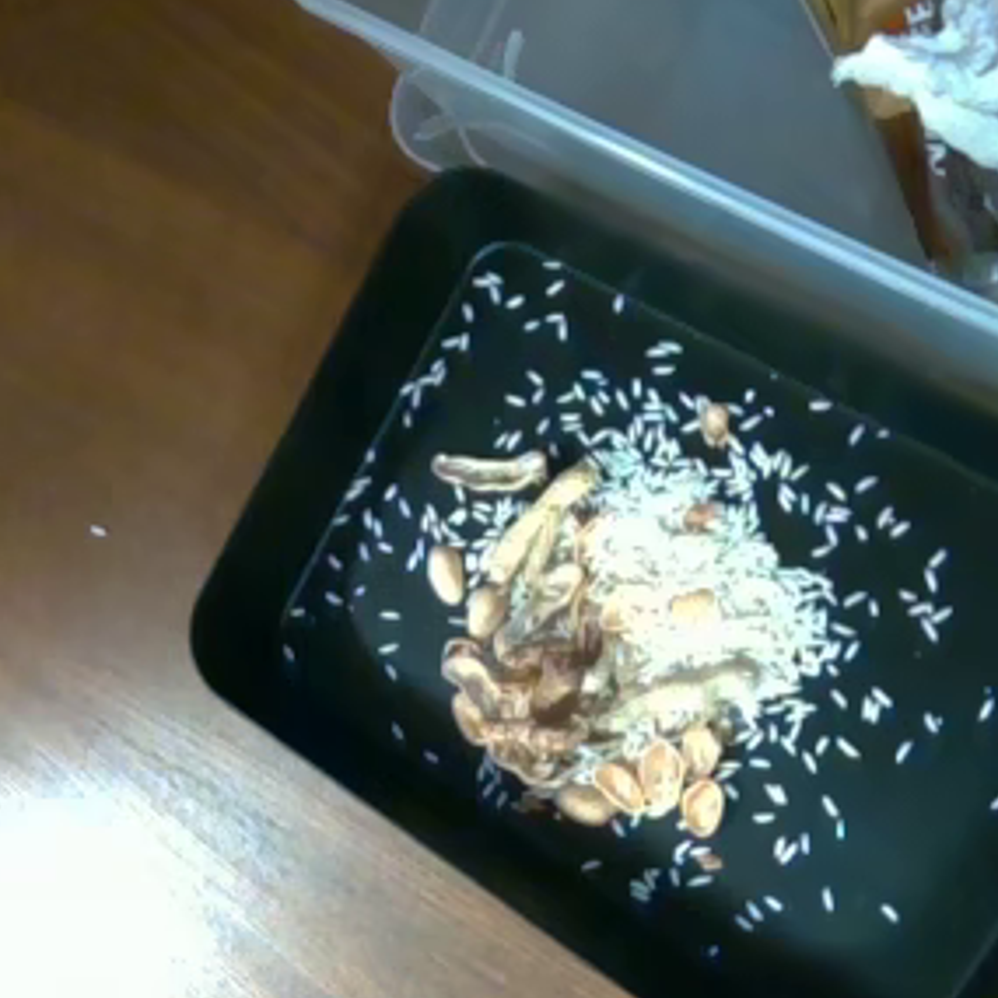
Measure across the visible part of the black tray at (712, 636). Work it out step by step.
True span ≈ 20.0 cm
Edge pixels: (536, 921), (881, 364)
Span in the image = √((881 − 536)² + (921 − 364)²) = 655 px
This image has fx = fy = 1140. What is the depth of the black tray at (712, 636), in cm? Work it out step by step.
Distance = focal length × true span / span in the image = 1140 × 20.0 / 655 = 34.8 cm
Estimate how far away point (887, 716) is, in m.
0.339
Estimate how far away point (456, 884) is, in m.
0.387
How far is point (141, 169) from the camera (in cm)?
43.9
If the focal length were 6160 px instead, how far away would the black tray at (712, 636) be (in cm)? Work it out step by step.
Distance = focal length × true span / span in the image = 6160 × 20.0 / 655 = 188.1 cm
